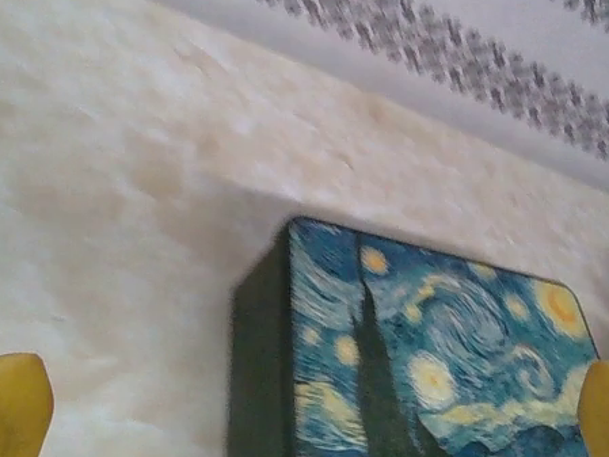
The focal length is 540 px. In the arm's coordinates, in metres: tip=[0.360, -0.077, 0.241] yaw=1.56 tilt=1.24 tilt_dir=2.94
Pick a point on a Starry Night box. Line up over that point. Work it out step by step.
Starry Night box: at (406, 376)
Where the gripper would land: below the image
Offset right in the image ≈ 0.131 m
Offset up in the image ≈ 0.078 m
Image right, in the arm's axes = (cos(yaw), sin(yaw)) = (cos(1.56), sin(1.56)) = (0.011, 1.000)
Image up, in the arm's axes = (-sin(yaw), cos(yaw)) = (-1.000, 0.011)
Move = offset right · image right + offset up · image up = 0.131 · (0.011, 1.000) + 0.078 · (-1.000, 0.011) = (-0.077, 0.132) m
Target = tip + move = (0.360, -0.077) + (-0.077, 0.132) = (0.283, 0.055) m
Distance to move = √((-0.077)² + 0.132²) = 0.153 m
Lined up before the move (within 0.02 m)? 0.153 ≥ 0.02, so no
